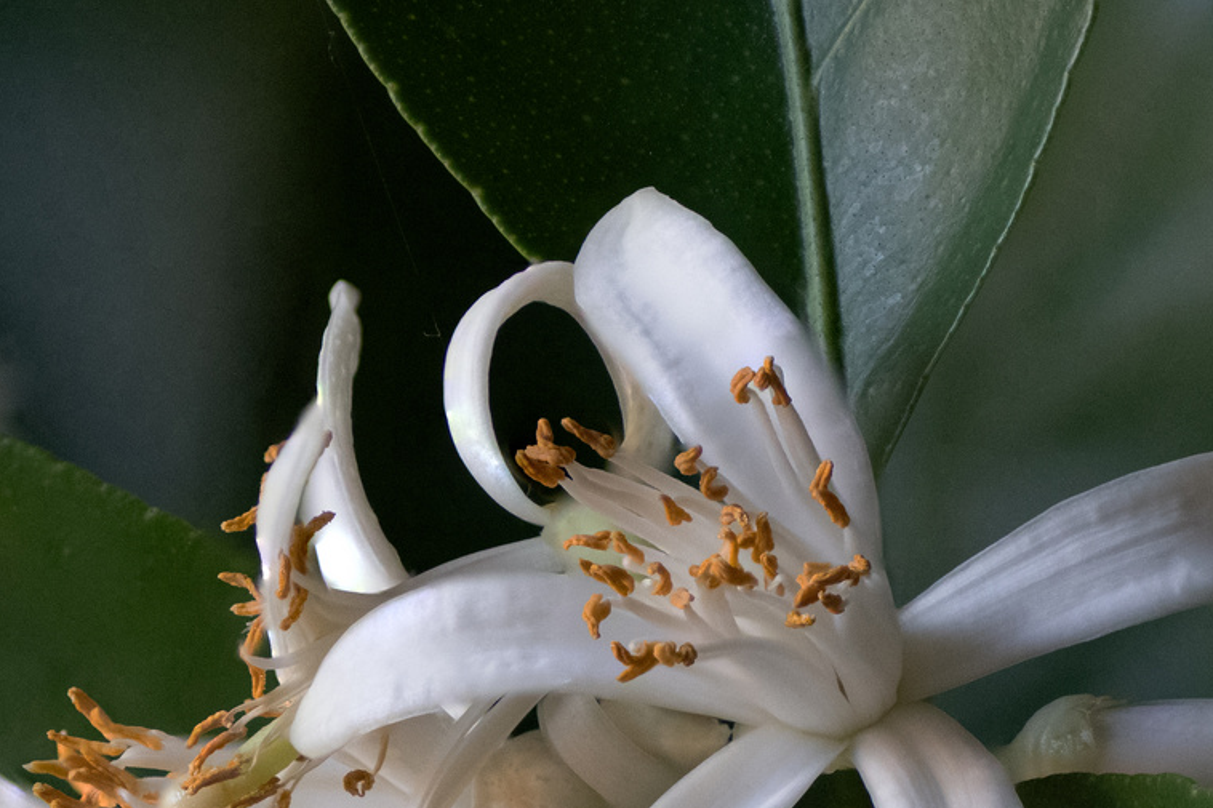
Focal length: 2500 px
Jaw opening for the cluster of anthers located at column 688, row 530 (millimeters)? Just the number.
14
